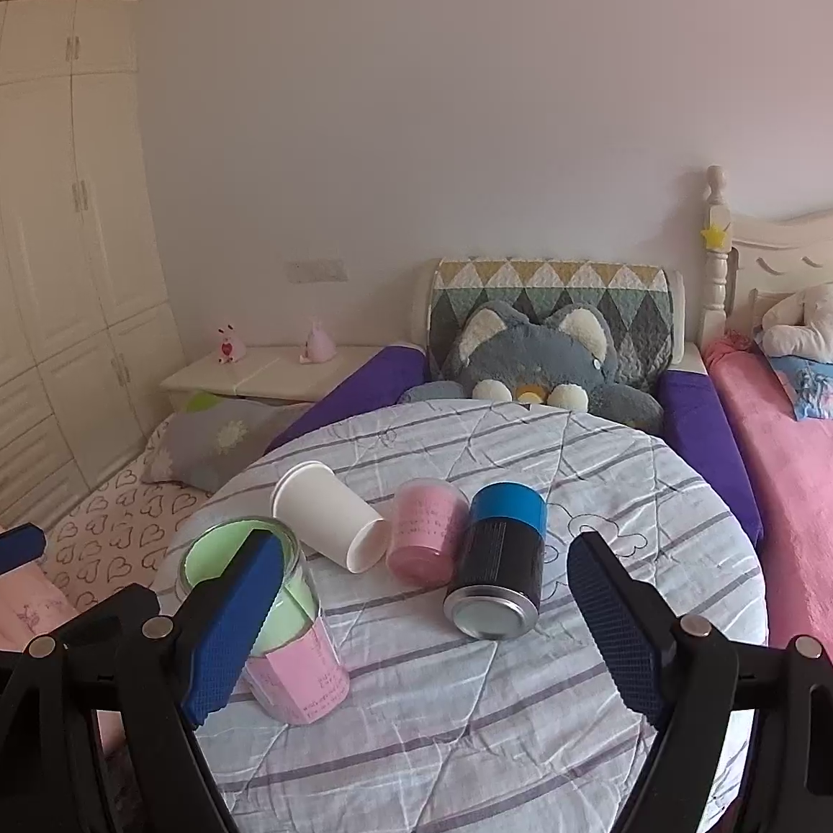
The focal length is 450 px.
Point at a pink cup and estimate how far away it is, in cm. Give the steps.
Position in the image: (429, 521)
Opposite edges: (420, 586), (436, 480)
Span in pixels = sqrt((436 - 420)**2 + (586 - 480)**2) = 107 px
Physical span ~ 8.7 cm
Depth = focal length * physical span / span in pixels = 450 * 8.7 / 107 = 36.6 cm
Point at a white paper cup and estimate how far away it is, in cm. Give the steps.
Position in the image: (313, 502)
Opposite edges: (283, 476), (378, 559)
Span in pixels = sqrt((378 - 283)**2 + (559 - 476)**2) = 126 px
Physical span ~ 10.9 cm
Depth = focal length * physical span / span in pixels = 450 * 10.9 / 126 = 38.9 cm
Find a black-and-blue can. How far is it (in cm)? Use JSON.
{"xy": [493, 596], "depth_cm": 26.4}
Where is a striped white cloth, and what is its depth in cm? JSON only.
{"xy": [461, 749], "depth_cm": 21.4}
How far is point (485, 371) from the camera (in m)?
1.064
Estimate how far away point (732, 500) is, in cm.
56.3
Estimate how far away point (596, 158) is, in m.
1.017
